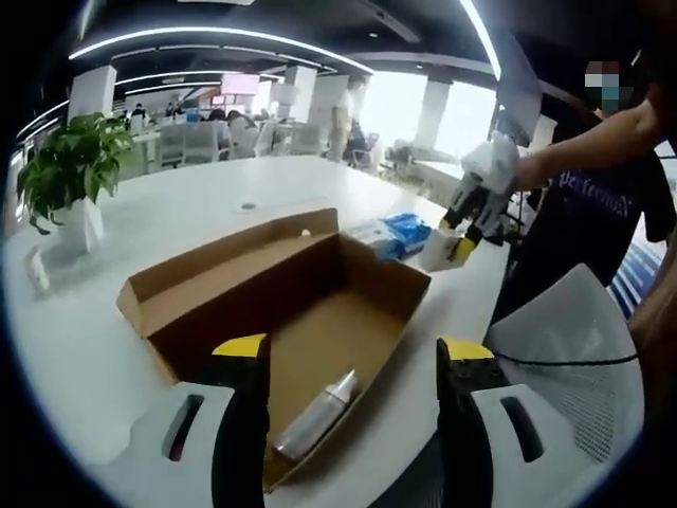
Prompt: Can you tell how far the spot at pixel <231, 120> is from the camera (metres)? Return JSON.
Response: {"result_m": 2.166}

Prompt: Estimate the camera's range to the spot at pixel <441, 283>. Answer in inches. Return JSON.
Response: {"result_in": 16.8}

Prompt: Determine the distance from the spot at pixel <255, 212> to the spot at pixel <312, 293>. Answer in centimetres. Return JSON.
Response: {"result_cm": 31.2}

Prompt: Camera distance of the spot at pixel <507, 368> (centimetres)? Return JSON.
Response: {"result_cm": 21.6}

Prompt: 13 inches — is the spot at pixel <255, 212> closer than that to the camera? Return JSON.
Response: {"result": false}

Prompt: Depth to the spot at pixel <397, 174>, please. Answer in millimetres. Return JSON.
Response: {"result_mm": 4308}

